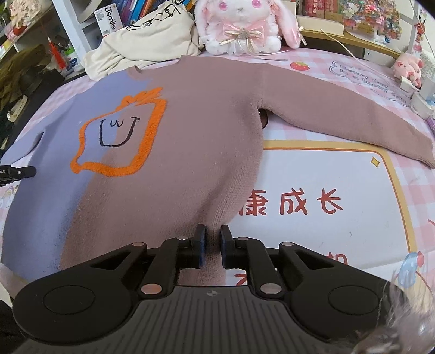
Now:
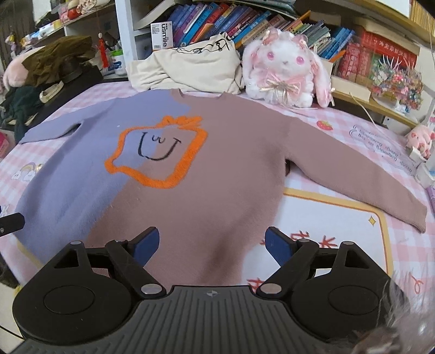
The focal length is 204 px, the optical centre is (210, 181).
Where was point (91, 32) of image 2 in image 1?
[41, 40]
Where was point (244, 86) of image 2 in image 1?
[203, 45]
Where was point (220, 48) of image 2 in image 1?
[170, 14]
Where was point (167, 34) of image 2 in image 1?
[113, 16]
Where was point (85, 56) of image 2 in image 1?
[41, 64]
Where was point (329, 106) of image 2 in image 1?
[301, 46]
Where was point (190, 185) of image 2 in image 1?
[156, 163]
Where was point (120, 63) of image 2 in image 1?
[75, 60]
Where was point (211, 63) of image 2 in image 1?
[164, 31]
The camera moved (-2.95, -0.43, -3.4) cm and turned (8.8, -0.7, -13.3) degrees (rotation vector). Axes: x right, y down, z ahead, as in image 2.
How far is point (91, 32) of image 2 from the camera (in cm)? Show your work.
Same point in image 1: (41, 40)
Lens distortion: too large to triangulate
Depth ≈ 64.0 cm
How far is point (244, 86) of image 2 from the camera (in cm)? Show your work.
Same point in image 1: (203, 45)
Lens distortion: too large to triangulate
Depth ≈ 45.1 cm
